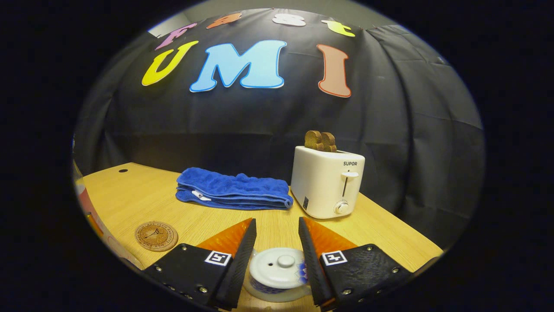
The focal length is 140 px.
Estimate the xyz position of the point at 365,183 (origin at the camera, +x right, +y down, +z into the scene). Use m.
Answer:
(0.364, 0.109, 0.480)

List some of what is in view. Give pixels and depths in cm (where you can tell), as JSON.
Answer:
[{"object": "round coaster", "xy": [156, 236]}, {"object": "white toaster", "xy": [326, 181], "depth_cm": 24.7}, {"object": "folded blue towel", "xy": [231, 190], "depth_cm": 32.0}, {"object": "light wooden table", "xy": [130, 190]}, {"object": "small white-and-blue teapot", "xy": [277, 275]}]

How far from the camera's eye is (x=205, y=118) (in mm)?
406

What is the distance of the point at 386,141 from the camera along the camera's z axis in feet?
1.415

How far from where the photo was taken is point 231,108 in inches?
16.07

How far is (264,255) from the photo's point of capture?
91mm

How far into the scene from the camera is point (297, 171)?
1.208ft

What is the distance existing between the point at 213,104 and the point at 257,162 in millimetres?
272

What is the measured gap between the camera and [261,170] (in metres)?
0.463

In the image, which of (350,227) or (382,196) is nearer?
(350,227)

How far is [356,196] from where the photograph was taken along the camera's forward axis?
26.4cm

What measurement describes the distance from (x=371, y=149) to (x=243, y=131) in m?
0.498

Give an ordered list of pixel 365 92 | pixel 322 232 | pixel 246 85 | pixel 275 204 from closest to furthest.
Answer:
1. pixel 322 232
2. pixel 275 204
3. pixel 246 85
4. pixel 365 92

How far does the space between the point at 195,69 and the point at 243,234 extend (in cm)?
61.8

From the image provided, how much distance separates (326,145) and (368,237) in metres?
0.266

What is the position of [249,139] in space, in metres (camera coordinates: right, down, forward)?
(-0.088, -0.073, 0.437)

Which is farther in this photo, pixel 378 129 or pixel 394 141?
pixel 378 129

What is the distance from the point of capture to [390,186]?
1.358ft
